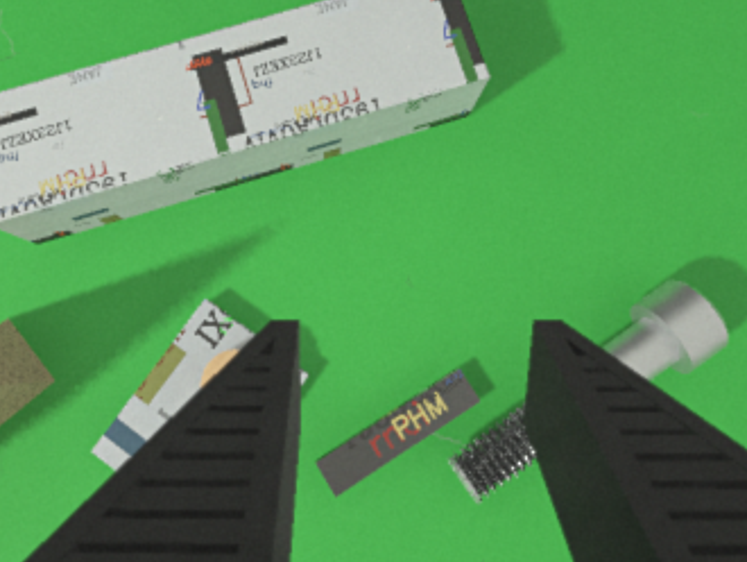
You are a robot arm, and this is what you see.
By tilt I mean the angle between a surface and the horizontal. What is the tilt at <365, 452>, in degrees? 0
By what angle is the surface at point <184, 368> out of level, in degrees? 0
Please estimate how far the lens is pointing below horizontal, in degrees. 83
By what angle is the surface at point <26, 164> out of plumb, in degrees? 90
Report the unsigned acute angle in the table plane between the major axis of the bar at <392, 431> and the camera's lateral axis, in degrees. 33
